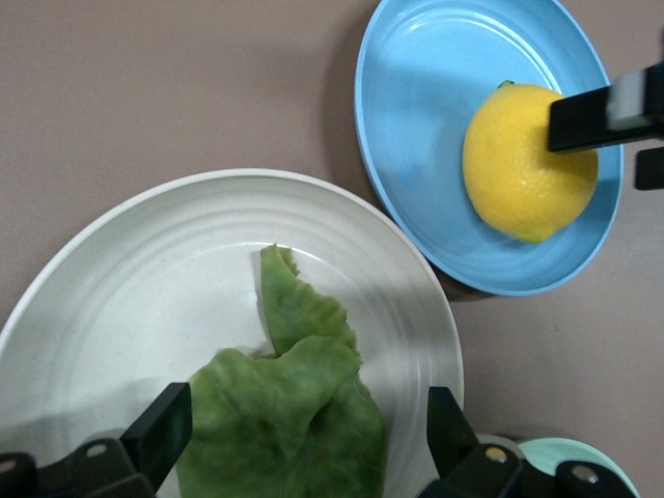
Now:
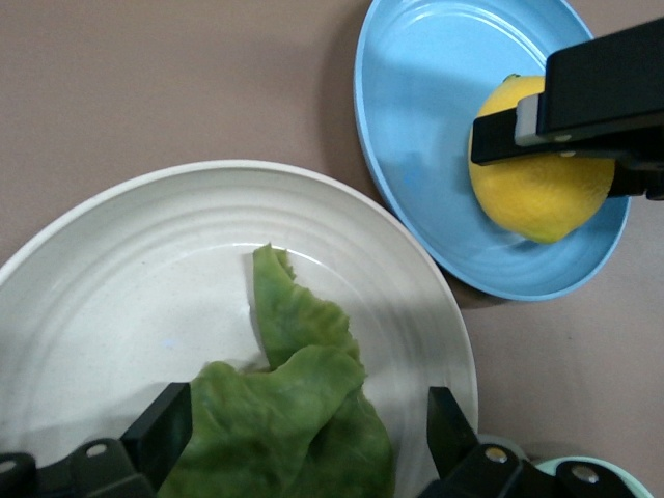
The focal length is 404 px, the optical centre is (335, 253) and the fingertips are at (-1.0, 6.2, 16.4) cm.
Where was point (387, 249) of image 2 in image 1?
[383, 248]
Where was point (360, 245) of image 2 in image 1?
[358, 243]
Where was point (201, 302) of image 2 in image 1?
[214, 295]
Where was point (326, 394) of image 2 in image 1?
[325, 379]
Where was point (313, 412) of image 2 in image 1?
[313, 394]
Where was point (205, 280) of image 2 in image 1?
[218, 276]
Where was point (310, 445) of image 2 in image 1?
[311, 423]
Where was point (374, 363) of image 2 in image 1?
[369, 351]
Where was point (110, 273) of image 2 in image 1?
[134, 270]
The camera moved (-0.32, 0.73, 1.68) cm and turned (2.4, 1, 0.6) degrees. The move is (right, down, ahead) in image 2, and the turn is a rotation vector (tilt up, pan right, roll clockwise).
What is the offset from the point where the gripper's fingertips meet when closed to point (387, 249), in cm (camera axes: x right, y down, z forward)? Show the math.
Match in image 1: (383, 248)
Lens distortion: small
With the camera's turn undone = (383, 248) rotated by (-2.4, -1, -0.6) degrees = (376, 264)
Parallax in y = 264 - 249 = 15 px
Pixels from centre = 264 - 253 = 11 px
Depth = (focal length * move down - pixels from centre * move ahead) / parallax = (404 * 0.73 - 11 * 1.68) / 15 = (294.92 - 18.48) / 15 = 276.44 / 15 = 18.4 cm
Right of the camera = (x - centre x) * depth / focal length = (387 - 335) * 18.4 / 404 = 2.4 cm
Down from the camera = (y - centre y) * depth / focal length = (249 - 253) * 18.4 / 404 = -0.2 cm
From the fingertips = (right, down, depth) - fingertips = (2.4, -0.2, 18.4) - (-1.0, 6.2, 16.4) = (3.4, -6.4, 2.0) cm
Between the fingers? no
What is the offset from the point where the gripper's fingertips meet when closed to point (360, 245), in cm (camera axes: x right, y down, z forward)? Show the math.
Match in image 1: (358, 243)
Lens distortion: small
With the camera's turn undone = (358, 243) rotated by (-2.4, -1, -0.6) degrees = (351, 260)
Parallax in y = 260 - 245 = 15 px
Pixels from centre = 260 - 253 = 7 px
Depth = (focal length * move down - pixels from centre * move ahead) / parallax = (404 * 0.73 - 7 * 1.68) / 15 = (294.92 - 11.76) / 15 = 283.16 / 15 = 18.9 cm
Right of the camera = (x - centre x) * depth / focal length = (360 - 335) * 18.9 / 404 = 1.2 cm
Down from the camera = (y - centre y) * depth / focal length = (245 - 253) * 18.9 / 404 = -0.4 cm
From the fingertips = (right, down, depth) - fingertips = (1.2, -0.4, 18.9) - (-1.0, 6.2, 16.4) = (2.2, -6.6, 2.5) cm
Between the fingers? no
